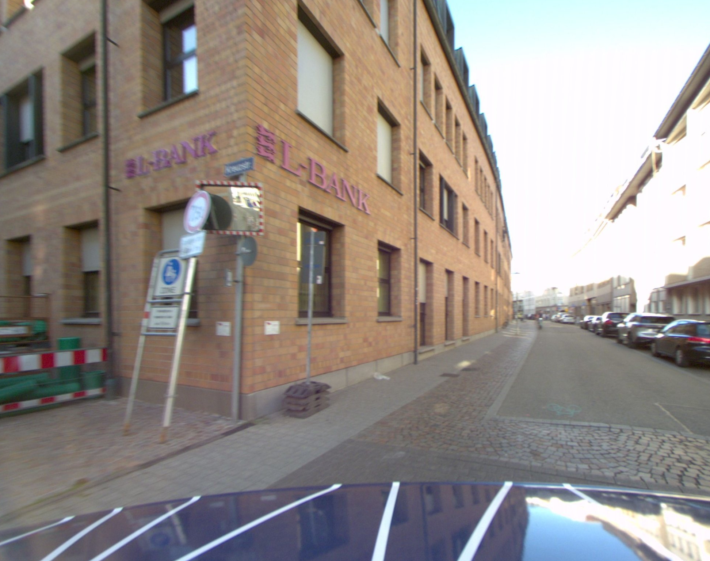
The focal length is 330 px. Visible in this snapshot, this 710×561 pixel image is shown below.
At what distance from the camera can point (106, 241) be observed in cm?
698

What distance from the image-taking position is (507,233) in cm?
4332

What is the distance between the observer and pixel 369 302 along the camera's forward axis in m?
8.20

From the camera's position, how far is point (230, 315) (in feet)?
16.9

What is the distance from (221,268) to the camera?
17.5 feet

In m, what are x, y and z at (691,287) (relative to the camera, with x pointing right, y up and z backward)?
(17.66, -0.28, -15.36)

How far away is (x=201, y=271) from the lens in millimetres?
5577

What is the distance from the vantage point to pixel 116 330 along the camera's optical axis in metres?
6.85

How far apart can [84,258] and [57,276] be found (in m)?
0.66

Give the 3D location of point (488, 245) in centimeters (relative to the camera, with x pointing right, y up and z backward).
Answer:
(957, 245, -2287)

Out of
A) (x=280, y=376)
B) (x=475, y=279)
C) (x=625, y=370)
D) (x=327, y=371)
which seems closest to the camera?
(x=280, y=376)

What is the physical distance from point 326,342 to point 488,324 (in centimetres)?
1876

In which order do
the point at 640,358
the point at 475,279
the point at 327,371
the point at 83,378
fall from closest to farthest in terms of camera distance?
the point at 327,371 < the point at 83,378 < the point at 640,358 < the point at 475,279

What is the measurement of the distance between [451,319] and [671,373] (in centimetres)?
819

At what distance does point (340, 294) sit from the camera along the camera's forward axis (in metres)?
7.33

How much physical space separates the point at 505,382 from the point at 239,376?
5.93 meters

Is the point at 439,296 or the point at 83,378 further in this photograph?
the point at 439,296

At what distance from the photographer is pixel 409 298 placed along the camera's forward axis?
10365 mm

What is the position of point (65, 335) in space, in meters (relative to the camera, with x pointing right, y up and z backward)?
(-6.11, -1.23, -7.91)

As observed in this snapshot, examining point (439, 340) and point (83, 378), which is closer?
point (83, 378)

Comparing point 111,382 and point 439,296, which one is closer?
point 111,382

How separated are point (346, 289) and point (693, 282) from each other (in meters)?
17.8

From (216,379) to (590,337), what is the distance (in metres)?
21.5
